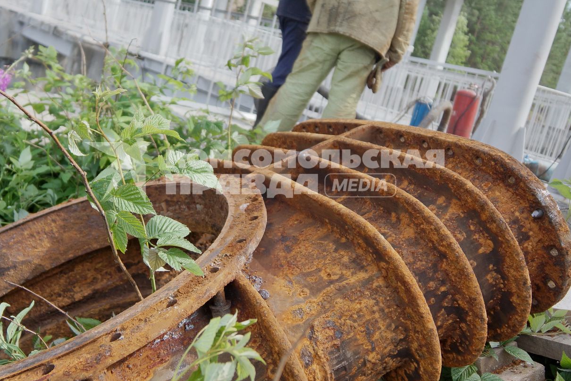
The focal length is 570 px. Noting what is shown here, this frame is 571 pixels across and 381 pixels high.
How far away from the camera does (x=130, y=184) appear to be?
148 cm

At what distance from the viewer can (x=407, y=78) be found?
10794 millimetres

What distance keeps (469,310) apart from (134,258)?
4.38 feet

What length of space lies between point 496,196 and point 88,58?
9330 mm

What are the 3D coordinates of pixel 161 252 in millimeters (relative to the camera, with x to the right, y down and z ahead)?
(-312, 156, 1428)

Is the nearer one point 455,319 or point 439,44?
point 455,319

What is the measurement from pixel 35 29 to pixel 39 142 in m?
12.6

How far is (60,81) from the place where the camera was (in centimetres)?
357

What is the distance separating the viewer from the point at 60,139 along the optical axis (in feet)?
10.1

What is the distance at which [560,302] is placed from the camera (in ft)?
7.89

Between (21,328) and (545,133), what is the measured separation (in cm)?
1100

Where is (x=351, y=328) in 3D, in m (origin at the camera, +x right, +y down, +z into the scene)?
(0.18, 0.38, 1.58)

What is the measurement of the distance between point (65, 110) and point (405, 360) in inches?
93.1

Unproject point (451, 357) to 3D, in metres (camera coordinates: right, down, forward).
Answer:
(0.53, 0.53, 1.87)

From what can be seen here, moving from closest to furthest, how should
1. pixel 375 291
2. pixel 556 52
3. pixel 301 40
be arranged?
pixel 375 291 → pixel 301 40 → pixel 556 52

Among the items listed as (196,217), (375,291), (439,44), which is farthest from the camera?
(439,44)

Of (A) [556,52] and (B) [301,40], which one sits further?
(A) [556,52]

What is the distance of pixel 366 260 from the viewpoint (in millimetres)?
1660

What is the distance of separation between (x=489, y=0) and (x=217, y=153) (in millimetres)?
56532

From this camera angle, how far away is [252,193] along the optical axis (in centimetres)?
183

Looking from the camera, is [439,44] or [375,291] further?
[439,44]

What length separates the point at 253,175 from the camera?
1.93 metres

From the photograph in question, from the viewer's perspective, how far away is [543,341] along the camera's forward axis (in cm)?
224
